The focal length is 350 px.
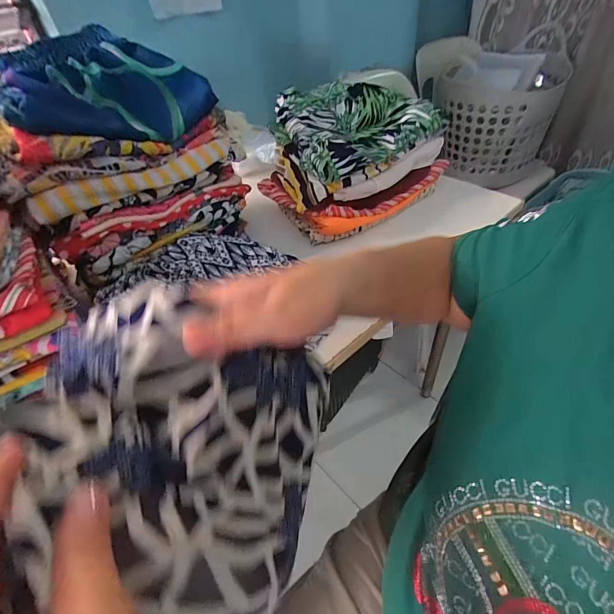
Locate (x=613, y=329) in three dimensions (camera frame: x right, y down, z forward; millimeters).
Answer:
(175, 13, 198)

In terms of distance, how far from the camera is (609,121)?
3.382ft

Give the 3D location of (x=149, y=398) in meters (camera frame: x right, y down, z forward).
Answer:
(-0.094, 0.055, 0.212)

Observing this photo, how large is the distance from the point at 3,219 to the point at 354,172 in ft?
1.411

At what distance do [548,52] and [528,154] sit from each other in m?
0.309

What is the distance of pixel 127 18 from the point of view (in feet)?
2.500

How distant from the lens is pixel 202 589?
7.12 inches

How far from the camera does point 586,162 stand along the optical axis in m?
1.176

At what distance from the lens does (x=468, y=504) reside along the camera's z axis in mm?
227

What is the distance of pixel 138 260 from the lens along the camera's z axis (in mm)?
475

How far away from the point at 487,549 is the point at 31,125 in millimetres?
530

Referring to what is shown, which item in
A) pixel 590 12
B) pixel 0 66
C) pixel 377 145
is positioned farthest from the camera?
pixel 590 12

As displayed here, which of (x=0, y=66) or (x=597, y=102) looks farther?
(x=597, y=102)

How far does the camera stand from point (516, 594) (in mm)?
200

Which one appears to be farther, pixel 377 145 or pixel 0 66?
pixel 377 145

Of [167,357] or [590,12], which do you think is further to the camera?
[590,12]

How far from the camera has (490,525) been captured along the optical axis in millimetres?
216

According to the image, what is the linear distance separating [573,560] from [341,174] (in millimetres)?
477

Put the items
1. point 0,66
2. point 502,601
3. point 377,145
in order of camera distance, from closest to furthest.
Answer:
point 502,601 < point 0,66 < point 377,145

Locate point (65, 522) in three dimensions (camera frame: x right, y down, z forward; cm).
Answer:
(-11.0, 9.8, 16.3)

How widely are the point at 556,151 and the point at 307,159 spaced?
1160mm

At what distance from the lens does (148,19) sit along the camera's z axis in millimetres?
753

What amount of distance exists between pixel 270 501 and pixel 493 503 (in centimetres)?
14.0
